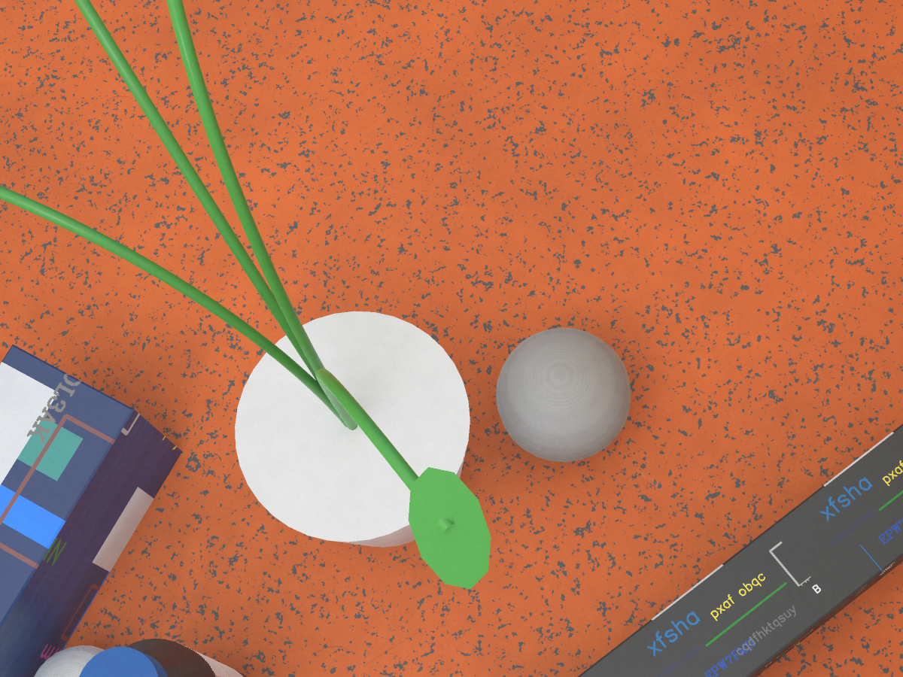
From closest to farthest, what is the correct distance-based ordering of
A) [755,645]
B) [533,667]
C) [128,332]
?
[755,645] < [533,667] < [128,332]

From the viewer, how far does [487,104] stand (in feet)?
2.46

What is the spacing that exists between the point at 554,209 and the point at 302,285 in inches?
4.77

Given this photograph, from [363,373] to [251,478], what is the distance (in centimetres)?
6.0

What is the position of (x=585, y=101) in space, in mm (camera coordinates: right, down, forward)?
(62, -111, 743)

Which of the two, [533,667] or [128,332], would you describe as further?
[128,332]

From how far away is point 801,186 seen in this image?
717 mm

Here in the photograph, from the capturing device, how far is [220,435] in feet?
2.34

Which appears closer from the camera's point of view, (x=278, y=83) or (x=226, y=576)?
(x=226, y=576)

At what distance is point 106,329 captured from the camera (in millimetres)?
736

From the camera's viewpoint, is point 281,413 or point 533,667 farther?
point 533,667

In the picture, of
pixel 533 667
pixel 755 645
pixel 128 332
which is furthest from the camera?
pixel 128 332

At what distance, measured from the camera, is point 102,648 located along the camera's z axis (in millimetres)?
689

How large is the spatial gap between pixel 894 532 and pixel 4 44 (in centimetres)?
48.5

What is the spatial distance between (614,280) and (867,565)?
17.2 cm

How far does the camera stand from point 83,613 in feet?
2.27

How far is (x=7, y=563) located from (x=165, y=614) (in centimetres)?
8.4

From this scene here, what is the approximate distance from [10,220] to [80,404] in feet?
0.50

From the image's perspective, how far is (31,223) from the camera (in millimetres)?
759

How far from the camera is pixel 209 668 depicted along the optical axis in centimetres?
60.0

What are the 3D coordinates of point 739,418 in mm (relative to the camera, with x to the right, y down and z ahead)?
(124, 35, 687)

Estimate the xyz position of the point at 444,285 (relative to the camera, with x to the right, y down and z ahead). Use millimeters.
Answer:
(-3, -24, 723)

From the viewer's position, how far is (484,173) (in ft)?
2.42
